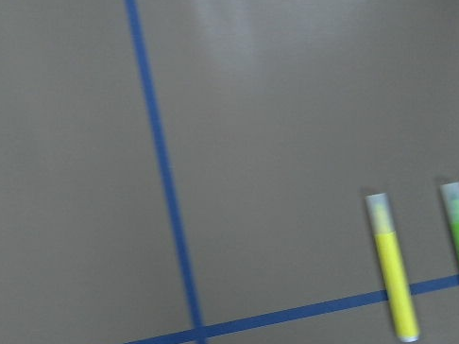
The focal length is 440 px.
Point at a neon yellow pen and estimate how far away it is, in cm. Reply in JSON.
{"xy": [382, 227], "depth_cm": 39.3}
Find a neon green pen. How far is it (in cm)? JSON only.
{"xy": [456, 206], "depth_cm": 39.8}
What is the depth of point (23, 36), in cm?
38.1
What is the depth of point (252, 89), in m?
0.39
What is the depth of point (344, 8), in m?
0.40
